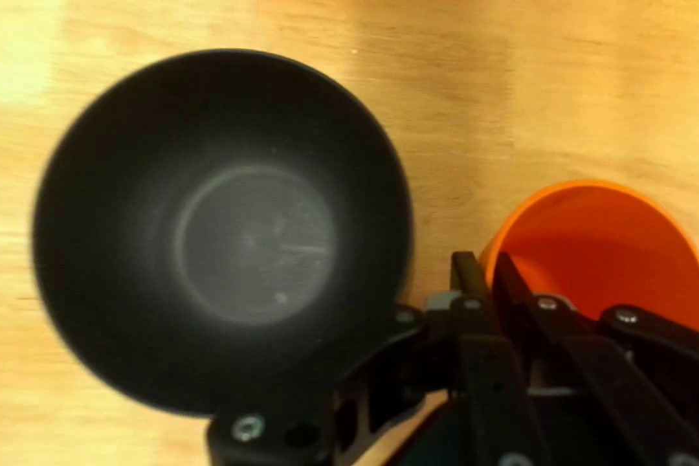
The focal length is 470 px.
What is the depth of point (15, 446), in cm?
26.9
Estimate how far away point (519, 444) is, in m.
0.072
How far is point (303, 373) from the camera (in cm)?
9.8
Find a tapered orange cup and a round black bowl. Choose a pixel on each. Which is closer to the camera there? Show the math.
Tapered orange cup: at (610, 255), depth ≈ 19.1 cm
Round black bowl: at (254, 240), depth ≈ 28.5 cm
Compare the depths: 19.1 < 28.5
Answer: tapered orange cup
